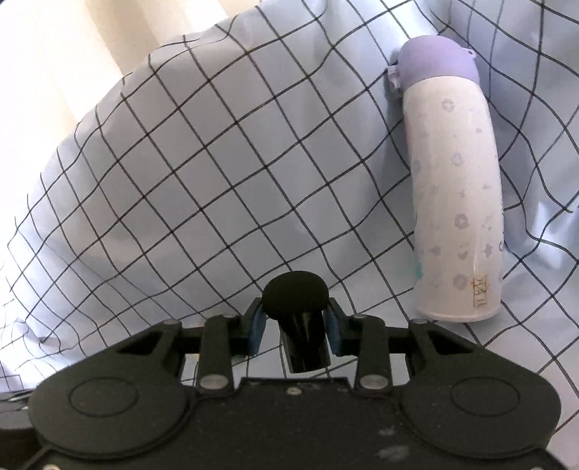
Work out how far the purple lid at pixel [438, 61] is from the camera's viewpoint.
Around 0.116 meters
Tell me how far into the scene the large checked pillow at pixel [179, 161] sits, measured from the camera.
Around 0.168 meters
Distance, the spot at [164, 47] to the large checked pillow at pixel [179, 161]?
Around 0.098 meters
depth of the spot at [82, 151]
Around 0.159 meters
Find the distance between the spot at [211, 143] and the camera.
Around 0.164 meters
